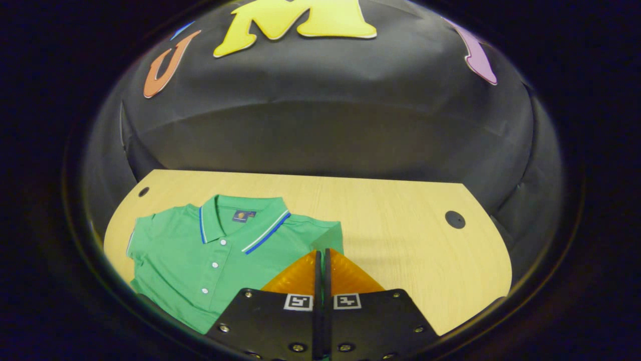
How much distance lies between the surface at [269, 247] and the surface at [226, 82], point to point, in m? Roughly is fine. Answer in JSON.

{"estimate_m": 0.37}

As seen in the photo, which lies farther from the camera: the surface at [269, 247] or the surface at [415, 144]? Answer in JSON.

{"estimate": "surface at [415, 144]"}

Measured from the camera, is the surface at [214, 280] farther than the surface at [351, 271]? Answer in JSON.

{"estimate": true}

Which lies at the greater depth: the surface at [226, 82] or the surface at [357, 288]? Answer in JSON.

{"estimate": "surface at [226, 82]"}

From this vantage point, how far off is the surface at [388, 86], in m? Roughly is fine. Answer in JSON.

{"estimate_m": 0.22}

